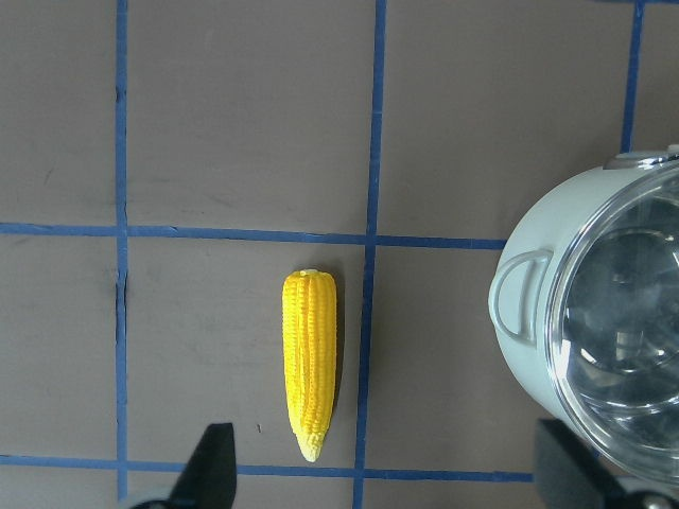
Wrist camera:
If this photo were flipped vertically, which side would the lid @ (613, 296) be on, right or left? right
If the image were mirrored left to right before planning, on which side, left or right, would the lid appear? left
